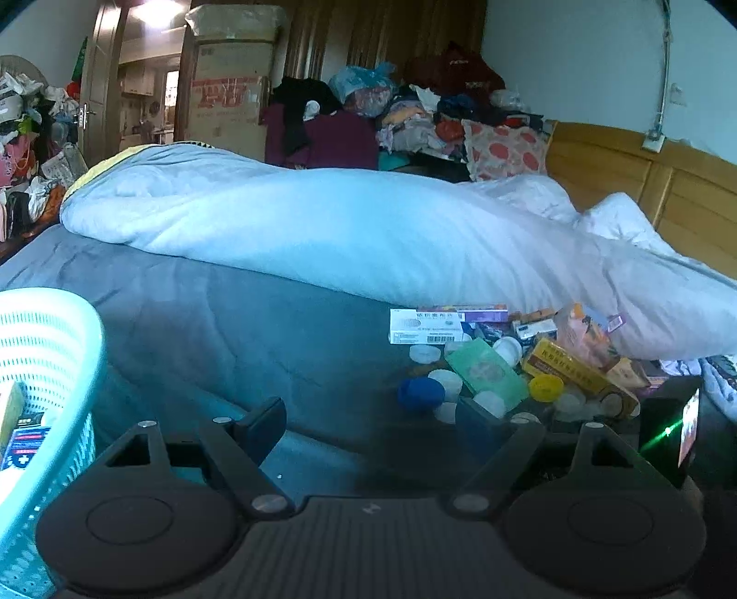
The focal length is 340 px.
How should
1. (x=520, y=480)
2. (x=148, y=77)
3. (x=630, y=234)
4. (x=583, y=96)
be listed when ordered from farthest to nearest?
1. (x=148, y=77)
2. (x=583, y=96)
3. (x=630, y=234)
4. (x=520, y=480)

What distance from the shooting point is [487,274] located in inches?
21.46

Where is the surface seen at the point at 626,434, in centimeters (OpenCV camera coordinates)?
(31.0, 14.0, 32.9)

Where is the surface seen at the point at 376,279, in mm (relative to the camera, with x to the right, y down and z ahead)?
(-1, -67, 551)

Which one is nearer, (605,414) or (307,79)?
(605,414)

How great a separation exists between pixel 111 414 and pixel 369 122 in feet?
5.86

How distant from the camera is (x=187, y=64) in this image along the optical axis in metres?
1.27

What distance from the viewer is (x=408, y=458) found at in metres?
0.29

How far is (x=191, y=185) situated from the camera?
69.1 centimetres

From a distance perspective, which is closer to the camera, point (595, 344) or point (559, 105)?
point (595, 344)

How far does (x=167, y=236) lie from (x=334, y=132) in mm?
1286

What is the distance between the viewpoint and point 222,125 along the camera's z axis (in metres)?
1.42

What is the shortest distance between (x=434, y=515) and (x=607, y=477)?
0.04 metres

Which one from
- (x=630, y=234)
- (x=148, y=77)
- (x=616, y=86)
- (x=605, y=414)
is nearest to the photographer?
(x=605, y=414)

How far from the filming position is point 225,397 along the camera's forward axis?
0.31 m

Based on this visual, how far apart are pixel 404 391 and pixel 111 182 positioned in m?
0.92

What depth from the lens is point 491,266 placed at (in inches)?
21.52

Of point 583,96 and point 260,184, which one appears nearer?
point 260,184

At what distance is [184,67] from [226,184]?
1.60 meters

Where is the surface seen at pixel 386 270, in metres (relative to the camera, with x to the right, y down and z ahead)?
(0.016, -0.081, 0.549)

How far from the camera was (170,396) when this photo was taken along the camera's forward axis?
0.967ft

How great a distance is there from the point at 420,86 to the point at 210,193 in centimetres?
161.1

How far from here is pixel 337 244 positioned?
0.55m
